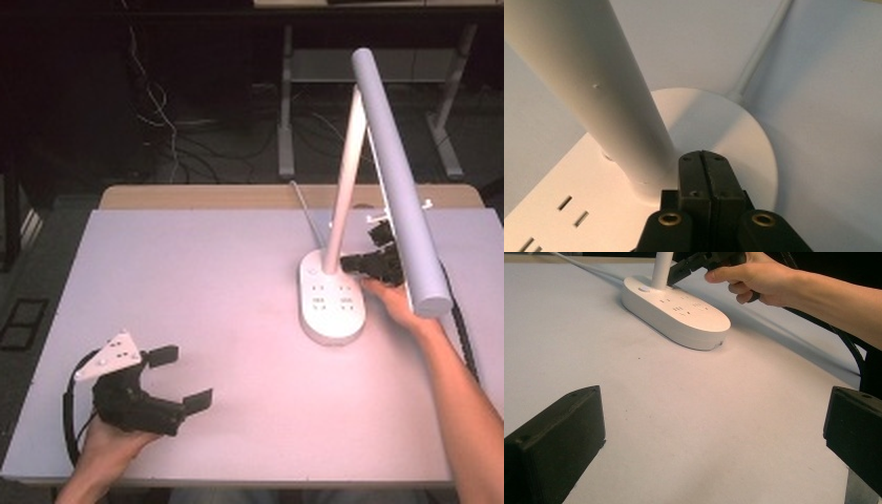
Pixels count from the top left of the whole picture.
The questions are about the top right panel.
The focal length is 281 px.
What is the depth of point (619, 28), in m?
0.060
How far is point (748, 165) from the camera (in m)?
0.117
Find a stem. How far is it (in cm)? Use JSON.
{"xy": [586, 82], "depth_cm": 6.1}
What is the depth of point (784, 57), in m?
0.177
